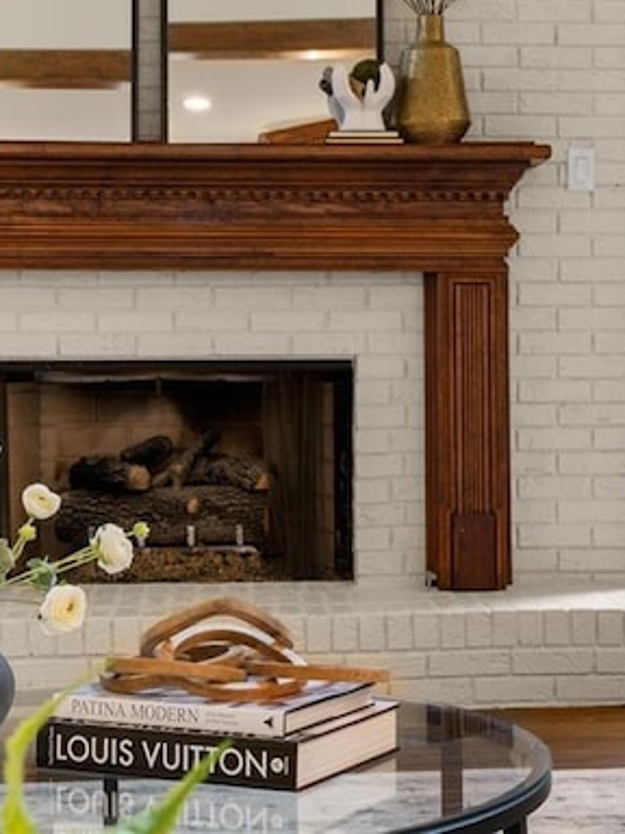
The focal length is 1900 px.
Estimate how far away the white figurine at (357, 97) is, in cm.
480.5
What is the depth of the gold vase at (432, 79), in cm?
479.3
